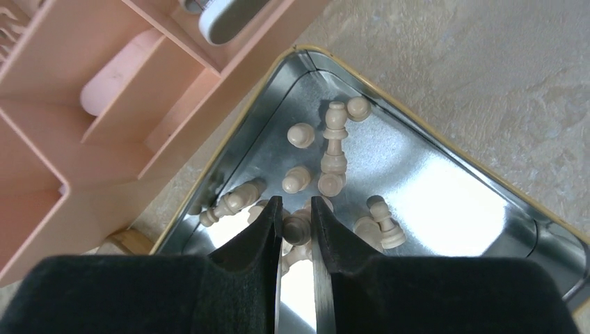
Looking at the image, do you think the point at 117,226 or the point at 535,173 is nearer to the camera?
the point at 535,173

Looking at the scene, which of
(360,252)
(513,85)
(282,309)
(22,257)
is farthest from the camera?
(282,309)

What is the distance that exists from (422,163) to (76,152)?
0.198 m

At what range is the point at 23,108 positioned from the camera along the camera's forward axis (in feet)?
0.497

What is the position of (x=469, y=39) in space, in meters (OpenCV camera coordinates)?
(0.103, -0.081, 0.182)

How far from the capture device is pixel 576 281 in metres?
0.139

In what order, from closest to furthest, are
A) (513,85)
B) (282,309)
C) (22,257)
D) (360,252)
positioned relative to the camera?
1. (360,252)
2. (22,257)
3. (513,85)
4. (282,309)

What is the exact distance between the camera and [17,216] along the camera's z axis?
0.635 ft

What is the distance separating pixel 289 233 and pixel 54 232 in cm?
12.9

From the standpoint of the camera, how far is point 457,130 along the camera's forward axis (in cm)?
18.8

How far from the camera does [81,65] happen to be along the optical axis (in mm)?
166

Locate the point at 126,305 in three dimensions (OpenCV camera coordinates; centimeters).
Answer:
(-1.8, 1.4, 3.1)

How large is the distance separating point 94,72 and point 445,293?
0.693 ft

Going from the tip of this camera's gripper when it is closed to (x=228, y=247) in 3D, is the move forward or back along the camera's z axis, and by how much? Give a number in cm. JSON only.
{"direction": "back", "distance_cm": 6.5}

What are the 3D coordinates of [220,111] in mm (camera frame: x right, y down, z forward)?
(-53, -40, 199)

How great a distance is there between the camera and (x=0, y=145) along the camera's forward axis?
16.9cm

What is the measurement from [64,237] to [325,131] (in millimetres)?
162

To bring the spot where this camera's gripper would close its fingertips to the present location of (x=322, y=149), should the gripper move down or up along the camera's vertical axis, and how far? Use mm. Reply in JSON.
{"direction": "up", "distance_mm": 30}

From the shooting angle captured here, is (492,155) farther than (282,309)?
No

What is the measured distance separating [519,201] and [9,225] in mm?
302

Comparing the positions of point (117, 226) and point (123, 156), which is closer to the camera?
point (123, 156)

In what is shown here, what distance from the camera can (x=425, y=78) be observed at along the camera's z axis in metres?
0.189

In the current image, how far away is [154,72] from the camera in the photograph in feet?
0.547

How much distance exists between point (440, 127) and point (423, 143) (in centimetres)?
1.5

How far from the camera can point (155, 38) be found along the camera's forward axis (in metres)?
0.176

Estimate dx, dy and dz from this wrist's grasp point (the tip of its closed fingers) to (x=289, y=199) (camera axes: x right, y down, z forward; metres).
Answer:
(-0.006, 0.004, 0.060)

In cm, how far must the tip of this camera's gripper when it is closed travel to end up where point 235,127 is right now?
5.0
